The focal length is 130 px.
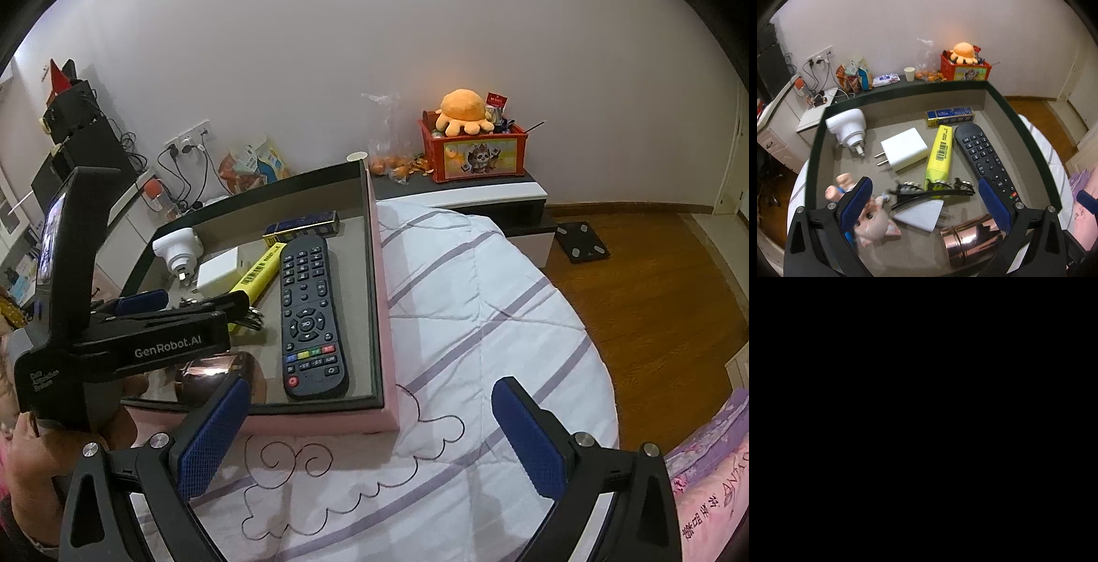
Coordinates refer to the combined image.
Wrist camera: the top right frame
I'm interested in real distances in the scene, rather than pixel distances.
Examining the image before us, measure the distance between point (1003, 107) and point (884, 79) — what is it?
869 millimetres

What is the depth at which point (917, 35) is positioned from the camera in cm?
67.7

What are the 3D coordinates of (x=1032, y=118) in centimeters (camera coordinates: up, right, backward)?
(28.3, 139.0, -124.9)

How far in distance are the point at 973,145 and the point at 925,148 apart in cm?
6.3

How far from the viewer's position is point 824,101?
2.281 feet

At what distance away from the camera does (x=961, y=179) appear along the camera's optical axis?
0.158 m

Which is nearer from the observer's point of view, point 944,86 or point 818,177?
point 818,177

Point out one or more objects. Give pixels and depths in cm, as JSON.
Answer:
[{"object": "pig figurine", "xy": [872, 223], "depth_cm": 9.8}]

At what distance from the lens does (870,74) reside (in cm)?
80.1

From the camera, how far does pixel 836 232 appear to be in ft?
0.138

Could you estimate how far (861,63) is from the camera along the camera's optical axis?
69.8 centimetres

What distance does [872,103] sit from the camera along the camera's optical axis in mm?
180

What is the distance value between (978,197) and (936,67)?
990mm

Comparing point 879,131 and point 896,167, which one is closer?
point 896,167

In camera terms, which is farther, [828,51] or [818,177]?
[828,51]

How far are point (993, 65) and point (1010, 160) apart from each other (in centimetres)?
119.6

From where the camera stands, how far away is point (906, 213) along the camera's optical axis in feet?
0.364

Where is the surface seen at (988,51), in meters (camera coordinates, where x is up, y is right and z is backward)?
(0.764, 0.546, -0.832)
